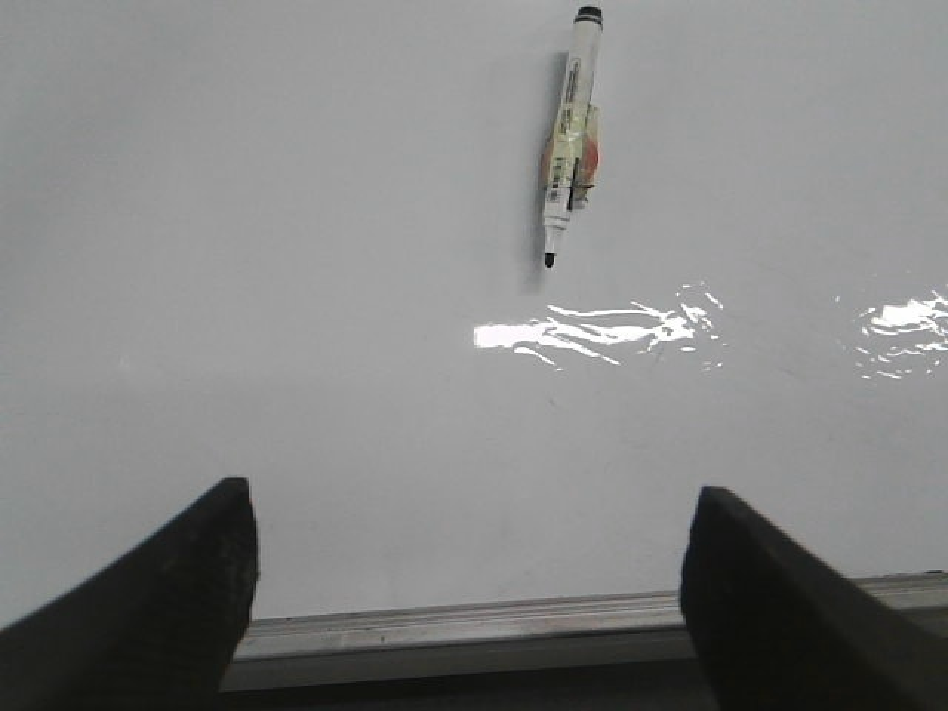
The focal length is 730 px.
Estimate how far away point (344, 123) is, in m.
0.395
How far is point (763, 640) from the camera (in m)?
0.089
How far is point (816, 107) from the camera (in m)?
0.410
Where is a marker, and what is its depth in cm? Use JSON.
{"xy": [571, 156], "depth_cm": 37.7}
